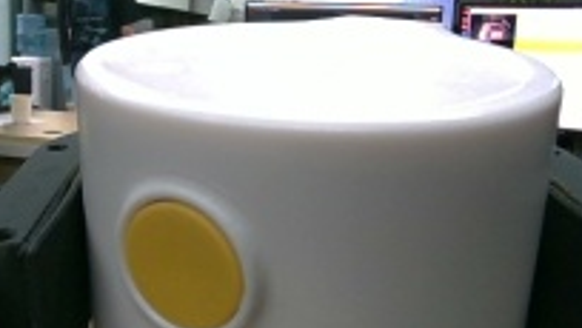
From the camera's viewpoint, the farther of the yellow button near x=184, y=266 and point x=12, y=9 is point x=12, y=9.
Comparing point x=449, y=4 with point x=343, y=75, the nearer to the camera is point x=343, y=75.
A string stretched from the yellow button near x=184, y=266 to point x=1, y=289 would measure 2.3cm.
